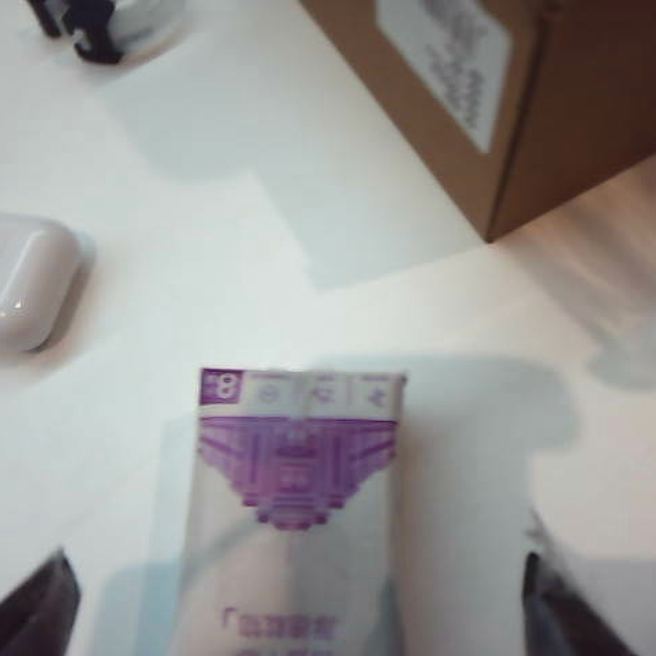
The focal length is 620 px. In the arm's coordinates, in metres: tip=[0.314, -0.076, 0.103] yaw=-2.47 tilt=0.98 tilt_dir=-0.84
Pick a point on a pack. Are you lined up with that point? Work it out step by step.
Pack: at (298, 507)
Where the gripper would land if it went straight down: (330, 597)
Offset right in the picture ≈ -0.008 m
Offset up in the picture ≈ 0.018 m
Picture right, in the arm's axes = (cos(yaw), sin(yaw)) = (cos(-2.47), sin(-2.47)) = (-0.783, -0.622)
Picture up, in the arm's axes = (-sin(yaw), cos(yaw)) = (0.622, -0.783)
Move = offset right * picture right + offset up * picture up = -0.008 * (-0.783, -0.622) + 0.018 * (0.622, -0.783) = (0.017, -0.009) m
Goal = tip + move = (0.314, -0.076) + (0.017, -0.009) = (0.331, -0.085) m
Distance to move = sqrt(0.017^2 + (-0.009)^2) = 0.019 m
Lined up (within 0.02 m)? 0.019 < 0.02, so yes
